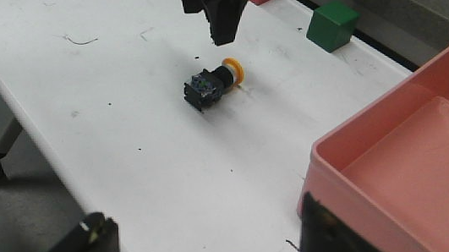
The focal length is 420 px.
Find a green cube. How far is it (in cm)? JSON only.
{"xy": [333, 21], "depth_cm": 59.3}
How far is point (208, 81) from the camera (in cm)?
52.1
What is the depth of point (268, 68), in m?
0.59
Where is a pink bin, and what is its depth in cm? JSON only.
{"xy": [390, 171], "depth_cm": 48.0}
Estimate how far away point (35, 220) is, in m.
1.22
